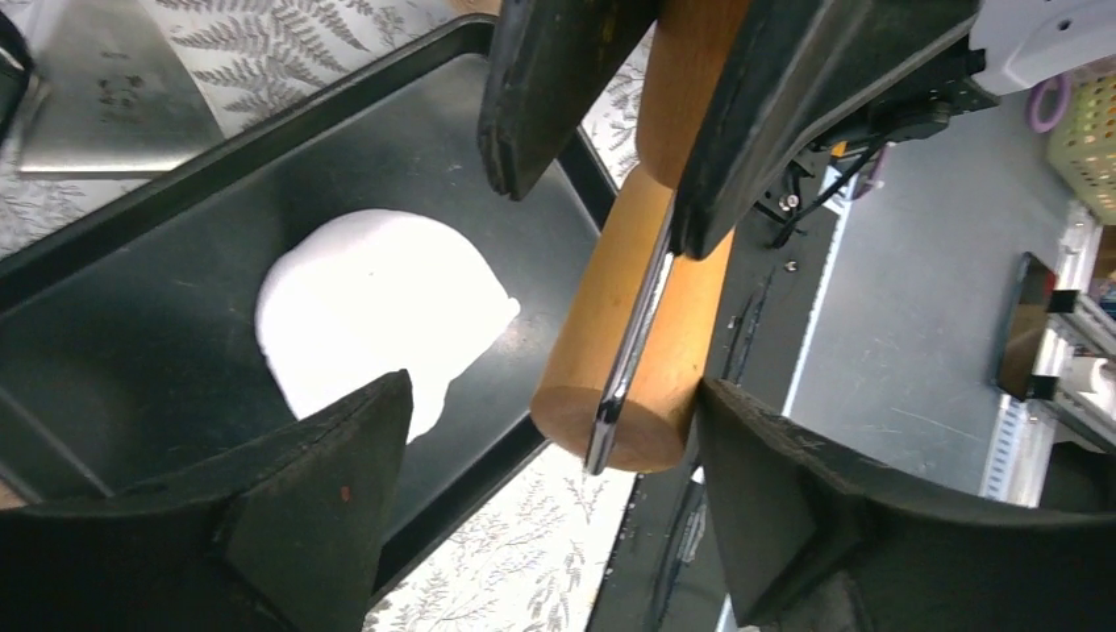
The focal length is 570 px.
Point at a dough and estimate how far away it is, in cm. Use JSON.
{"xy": [384, 302], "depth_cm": 32.3}
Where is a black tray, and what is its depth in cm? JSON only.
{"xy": [137, 385], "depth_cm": 28.2}
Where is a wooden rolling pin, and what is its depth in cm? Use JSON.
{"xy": [695, 32], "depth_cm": 9.6}
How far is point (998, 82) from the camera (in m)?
0.34
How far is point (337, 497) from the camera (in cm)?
9.9
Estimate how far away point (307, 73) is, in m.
0.31
